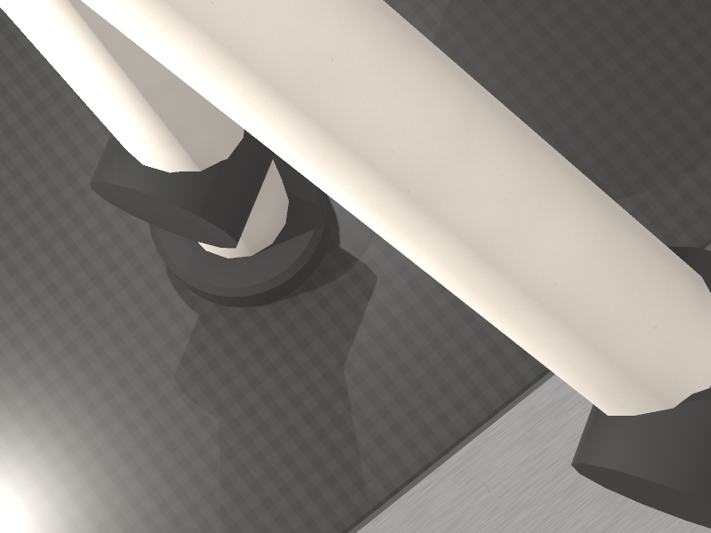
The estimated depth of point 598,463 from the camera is 0.539 metres.
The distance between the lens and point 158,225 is 0.775 metres.
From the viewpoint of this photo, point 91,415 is 0.887 metres away.
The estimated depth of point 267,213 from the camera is 0.824 metres.
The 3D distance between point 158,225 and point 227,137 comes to 0.083 metres.
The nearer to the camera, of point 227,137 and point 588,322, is point 588,322.
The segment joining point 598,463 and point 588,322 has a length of 0.055 metres.
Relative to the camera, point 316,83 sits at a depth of 0.463 metres.
